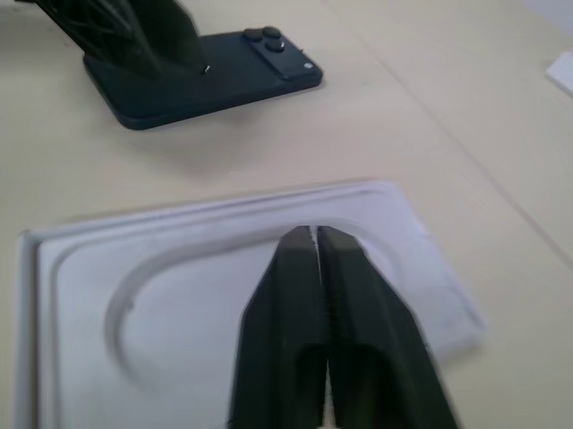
[request] Which one's nearer, the point at (273, 63) or the point at (121, 145)? Answer in a sentence.
[reply] Checking the point at (273, 63) against the point at (121, 145), the one with less depth is the point at (121, 145).
[request] I'd like to know the distance between the point at (121, 145) and the point at (329, 233). Answer in a sentence.
[reply] The Euclidean distance from the point at (121, 145) to the point at (329, 233) measures 17.0 cm.
[request] Which lies at the greater depth: the point at (329, 233) or the point at (565, 101)? Answer in a sentence.
[reply] In this photo, of the point at (329, 233) and the point at (565, 101), the more distant one is the point at (565, 101).
[request] Say the depth of the point at (551, 233). Answer in a sentence.
[reply] The image puts the point at (551, 233) at a depth of 24.4 cm.
[request] Camera distance of the point at (465, 170)? Answer in a sentence.
[reply] In camera coordinates, the point at (465, 170) has a depth of 26.8 cm.
